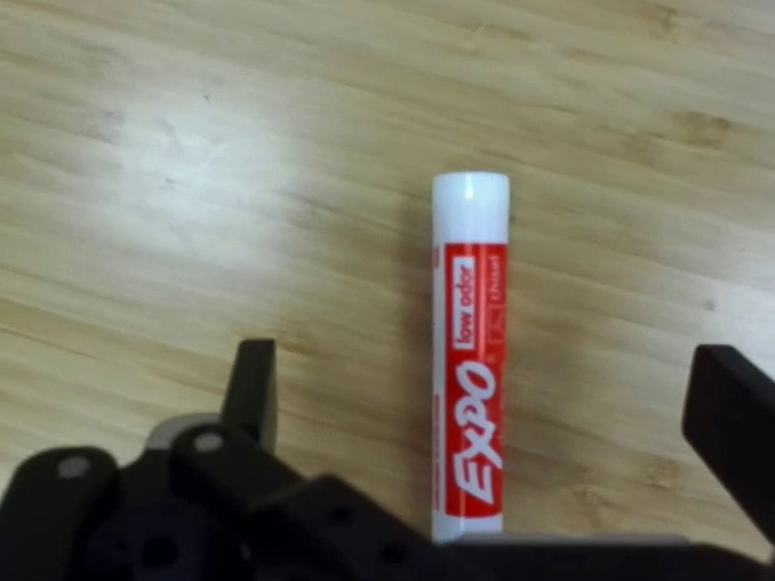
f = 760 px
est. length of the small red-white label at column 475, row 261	0.06 m
